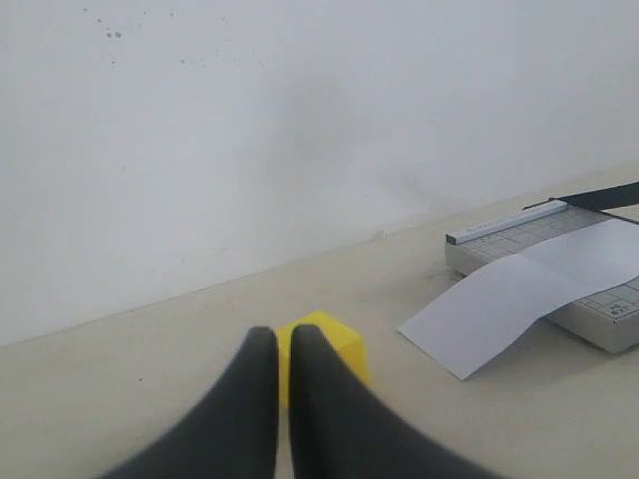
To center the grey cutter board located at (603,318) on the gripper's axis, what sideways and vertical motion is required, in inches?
right by 10.9, down by 5.8
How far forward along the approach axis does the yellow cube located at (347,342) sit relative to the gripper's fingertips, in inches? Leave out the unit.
10.8
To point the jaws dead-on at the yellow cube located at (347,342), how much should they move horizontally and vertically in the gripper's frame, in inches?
right by 2.4, down by 6.2
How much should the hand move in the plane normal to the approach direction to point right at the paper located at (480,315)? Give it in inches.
right by 7.7, down by 6.7
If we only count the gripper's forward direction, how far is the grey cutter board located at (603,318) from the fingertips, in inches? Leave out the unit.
11.5
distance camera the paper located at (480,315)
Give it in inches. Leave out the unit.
19.8
